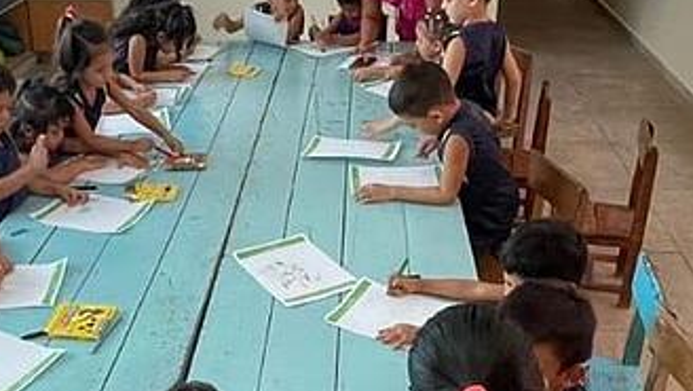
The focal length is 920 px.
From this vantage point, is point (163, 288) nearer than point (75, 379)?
No

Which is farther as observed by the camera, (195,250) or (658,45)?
(658,45)

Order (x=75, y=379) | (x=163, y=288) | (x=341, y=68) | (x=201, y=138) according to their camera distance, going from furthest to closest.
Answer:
(x=341, y=68)
(x=201, y=138)
(x=163, y=288)
(x=75, y=379)

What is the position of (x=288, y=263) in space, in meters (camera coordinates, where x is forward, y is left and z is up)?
(2.24, 0.13, -0.16)

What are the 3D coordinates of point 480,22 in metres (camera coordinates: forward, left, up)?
(3.50, -0.51, 0.65)

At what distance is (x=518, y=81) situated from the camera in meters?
3.58

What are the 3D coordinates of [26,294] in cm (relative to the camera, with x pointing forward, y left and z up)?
(212, 68, -22)

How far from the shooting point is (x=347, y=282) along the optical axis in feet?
7.03

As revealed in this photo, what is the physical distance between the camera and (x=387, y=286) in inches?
83.3

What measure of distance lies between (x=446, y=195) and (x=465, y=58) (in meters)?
1.07

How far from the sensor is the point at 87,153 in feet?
9.73

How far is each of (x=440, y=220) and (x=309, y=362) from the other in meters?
0.73

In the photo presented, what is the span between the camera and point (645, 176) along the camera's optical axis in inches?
122

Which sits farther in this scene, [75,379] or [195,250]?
[195,250]

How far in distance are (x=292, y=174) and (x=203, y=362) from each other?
1.02 metres

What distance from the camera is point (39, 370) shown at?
72.6 inches

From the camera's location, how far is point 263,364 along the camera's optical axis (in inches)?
72.8

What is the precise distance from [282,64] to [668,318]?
2449 mm

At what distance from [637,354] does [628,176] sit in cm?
251

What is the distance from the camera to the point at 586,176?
15.2 ft

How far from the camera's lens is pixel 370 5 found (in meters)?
4.17

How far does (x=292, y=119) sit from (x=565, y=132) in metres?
2.47

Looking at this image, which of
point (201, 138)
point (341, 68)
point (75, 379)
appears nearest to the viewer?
point (75, 379)
